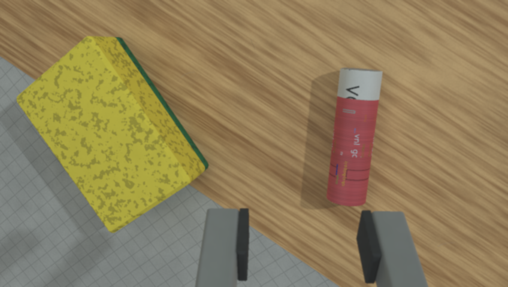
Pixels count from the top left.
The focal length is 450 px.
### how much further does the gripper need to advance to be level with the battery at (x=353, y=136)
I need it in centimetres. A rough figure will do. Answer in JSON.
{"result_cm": 10}

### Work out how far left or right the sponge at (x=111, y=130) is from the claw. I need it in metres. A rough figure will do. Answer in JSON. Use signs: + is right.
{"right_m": -0.09}

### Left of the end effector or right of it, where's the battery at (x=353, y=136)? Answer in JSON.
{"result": "right"}

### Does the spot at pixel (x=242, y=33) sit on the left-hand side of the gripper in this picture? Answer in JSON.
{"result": true}

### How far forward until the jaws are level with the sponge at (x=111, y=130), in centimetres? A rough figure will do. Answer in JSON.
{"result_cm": 11}

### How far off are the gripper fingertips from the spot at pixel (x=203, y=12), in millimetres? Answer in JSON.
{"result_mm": 169}

